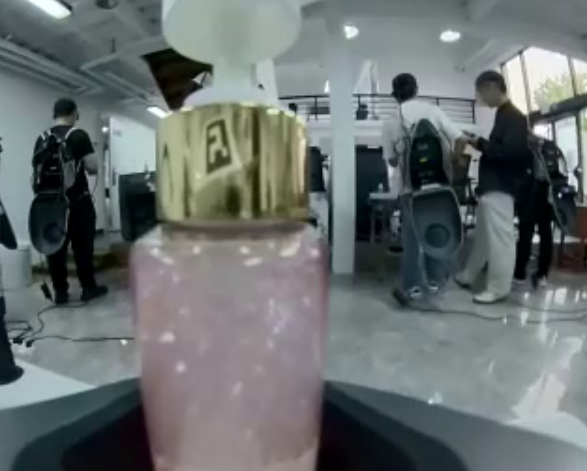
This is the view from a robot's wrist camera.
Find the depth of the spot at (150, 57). 297.7 centimetres.
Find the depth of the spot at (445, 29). 259.9 centimetres.
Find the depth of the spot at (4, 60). 178.7 centimetres.
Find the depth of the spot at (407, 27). 269.4 centimetres.
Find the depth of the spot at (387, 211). 293.1 centimetres.
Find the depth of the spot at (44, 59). 209.2 centimetres.
